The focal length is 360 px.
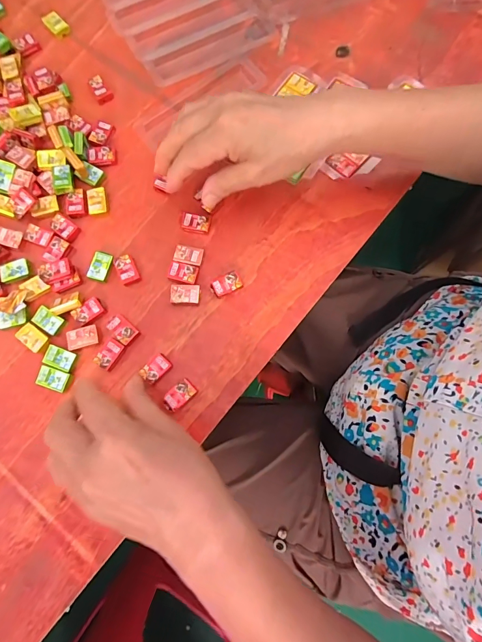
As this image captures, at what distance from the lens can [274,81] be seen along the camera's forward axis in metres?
0.37

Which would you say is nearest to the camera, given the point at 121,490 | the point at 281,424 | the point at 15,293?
the point at 121,490

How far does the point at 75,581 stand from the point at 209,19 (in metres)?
0.54

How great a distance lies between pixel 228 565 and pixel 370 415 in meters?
0.18

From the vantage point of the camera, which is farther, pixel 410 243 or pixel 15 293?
pixel 410 243

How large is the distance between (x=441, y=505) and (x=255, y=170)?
25.6 cm

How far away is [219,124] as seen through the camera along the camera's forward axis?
0.26 meters

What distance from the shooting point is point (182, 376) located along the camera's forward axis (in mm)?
311

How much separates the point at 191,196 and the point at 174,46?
0.17 metres

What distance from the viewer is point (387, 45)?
37.8cm

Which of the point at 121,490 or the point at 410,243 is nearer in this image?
the point at 121,490

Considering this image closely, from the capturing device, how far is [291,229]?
0.34m

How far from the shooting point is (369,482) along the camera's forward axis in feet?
1.03

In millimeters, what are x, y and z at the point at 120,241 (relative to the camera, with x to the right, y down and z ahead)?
(-111, -74, 335)

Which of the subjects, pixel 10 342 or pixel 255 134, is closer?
pixel 255 134

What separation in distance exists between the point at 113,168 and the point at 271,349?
0.23 metres

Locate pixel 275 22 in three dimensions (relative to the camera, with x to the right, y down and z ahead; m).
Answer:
(0.036, -0.314, 0.381)

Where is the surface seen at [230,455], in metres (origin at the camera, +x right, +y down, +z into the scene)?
(-0.011, 0.137, 0.369)

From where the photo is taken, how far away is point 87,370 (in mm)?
312

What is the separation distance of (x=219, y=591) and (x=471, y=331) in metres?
0.24

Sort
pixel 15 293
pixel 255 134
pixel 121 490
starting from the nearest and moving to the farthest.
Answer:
1. pixel 121 490
2. pixel 255 134
3. pixel 15 293

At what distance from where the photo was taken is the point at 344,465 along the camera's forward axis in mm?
330

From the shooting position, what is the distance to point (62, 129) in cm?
34.4
